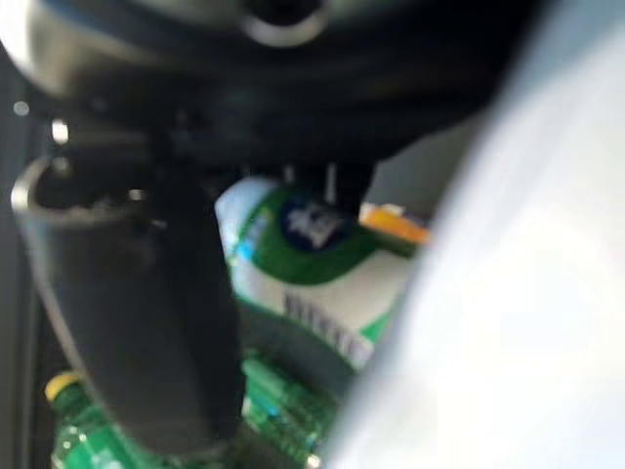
Comparing the spot at (x=20, y=24) with the spot at (x=121, y=418), the object at greater depth is the spot at (x=121, y=418).
Comparing the spot at (x=384, y=281) with the spot at (x=112, y=72), the object at greater depth is the spot at (x=384, y=281).
The distance between the lens and the spot at (x=101, y=329) is 0.056 metres.
Along the camera's viewing axis, the spot at (x=179, y=191) is 0.054 metres out.
The spot at (x=402, y=142) is at a depth of 0.066 metres.
